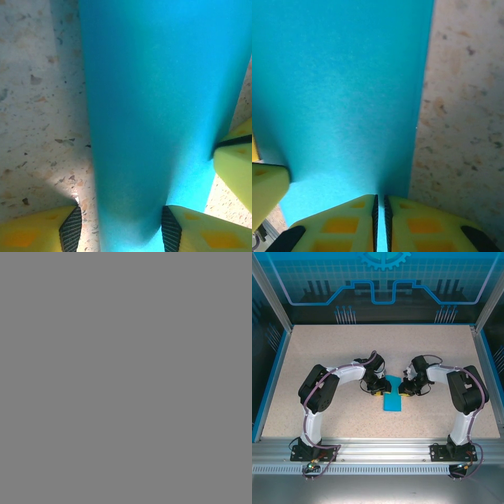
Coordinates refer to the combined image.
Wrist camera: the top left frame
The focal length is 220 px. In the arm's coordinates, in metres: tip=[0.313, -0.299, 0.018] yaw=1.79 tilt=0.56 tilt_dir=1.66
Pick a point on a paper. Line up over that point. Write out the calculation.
Paper: pixel (162, 84)
Where the gripper would land: (114, 206)
Gap right in the image ≈ 0.021 m
Gap up in the image ≈ 0.053 m
Image right, in the arm's axes = (cos(yaw), sin(yaw)) = (cos(1.79), sin(1.79)) = (-0.217, 0.976)
Image up, in the arm's axes = (-sin(yaw), cos(yaw)) = (-0.976, -0.217)
Move = gap right × image right + gap up × image up = 0.021 × (-0.217, 0.976) + 0.053 × (-0.976, -0.217) = (-0.056, 0.009) m
Target = tip + move = (0.313, -0.299) + (-0.056, 0.009) = (0.257, -0.290) m
Distance to move = √((-0.056)² + 0.009²) = 0.057 m
Already lined up (within 0.02 m)? 0.057 ≥ 0.02, so no
